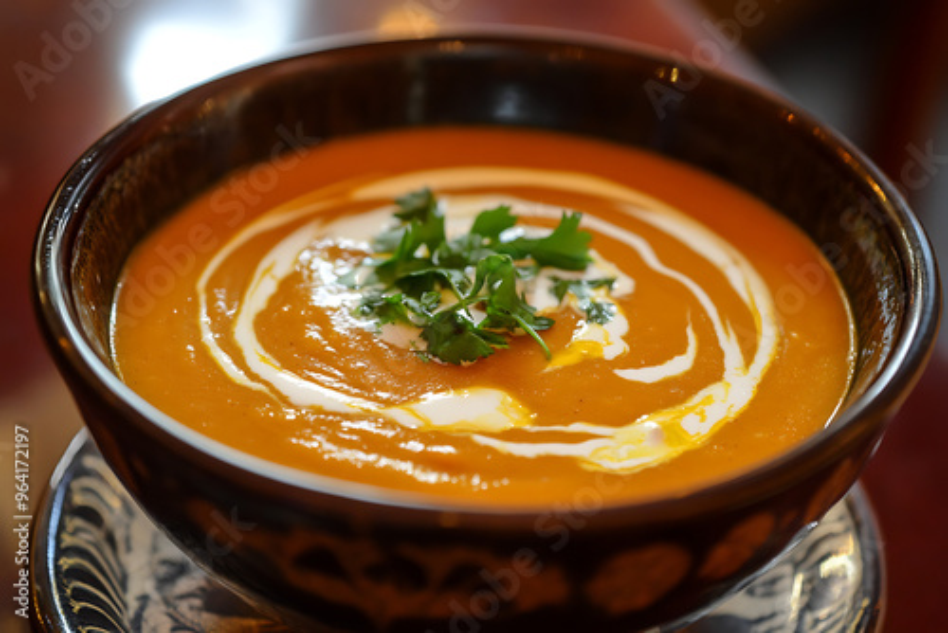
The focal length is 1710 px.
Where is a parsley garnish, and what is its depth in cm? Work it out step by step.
Position in the image: (471, 279)
Edges: (368, 277), (611, 281)
Apparent size = sqrt((611 - 368)^2 + (281 - 277)^2) = 243 px
Physical size ≈ 4.4 cm
Depth = focal length * physical size / apparent size = 1710 * 4.4 / 243 = 31.0 cm
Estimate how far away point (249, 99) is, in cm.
33.9
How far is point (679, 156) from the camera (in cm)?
36.1
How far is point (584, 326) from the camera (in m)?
0.303
